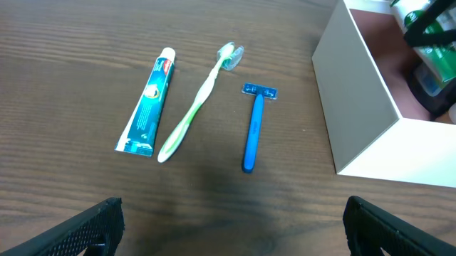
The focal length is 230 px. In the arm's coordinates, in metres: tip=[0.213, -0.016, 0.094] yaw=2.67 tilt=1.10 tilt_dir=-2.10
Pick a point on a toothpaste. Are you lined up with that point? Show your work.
Toothpaste: at (137, 141)
Spot straight below the gripper: (211, 252)
Gap right in the picture ~ -0.075 m
Gap up in the picture ~ 0.091 m
Picture right, in the arm's axes = (cos(yaw), sin(yaw)) = (cos(2.67), sin(2.67)) = (-0.891, 0.454)
Picture up, in the arm's axes = (-sin(yaw), cos(yaw)) = (-0.454, -0.891)
Move = gap right * picture right + gap up * picture up = -0.075 * (-0.891, 0.454) + 0.091 * (-0.454, -0.891) = (0.026, -0.115) m
New position = tip + move = (0.213, -0.016) + (0.026, -0.115) = (0.239, -0.131) m
Length of the move = sqrt(0.026**2 + (-0.115)**2) = 0.118 m
Lined up (within 0.02 m)? 0.118 >= 0.02, so no
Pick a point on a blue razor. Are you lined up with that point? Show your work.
Blue razor: at (263, 92)
Spot straight below the gripper: (211, 252)
Gap right in the picture ~ 0.054 m
Gap up in the picture ~ 0.172 m
Picture right, in the arm's axes = (cos(yaw), sin(yaw)) = (cos(2.67), sin(2.67)) = (-0.891, 0.454)
Picture up, in the arm's axes = (-sin(yaw), cos(yaw)) = (-0.454, -0.891)
Move = gap right * picture right + gap up * picture up = 0.054 * (-0.891, 0.454) + 0.172 * (-0.454, -0.891) = (-0.126, -0.129) m
New position = tip + move = (0.213, -0.016) + (-0.126, -0.129) = (0.087, -0.145) m
Length of the move = sqrt((-0.126)**2 + (-0.129)**2) = 0.180 m
Lined up (within 0.02 m)? 0.180 >= 0.02, so no
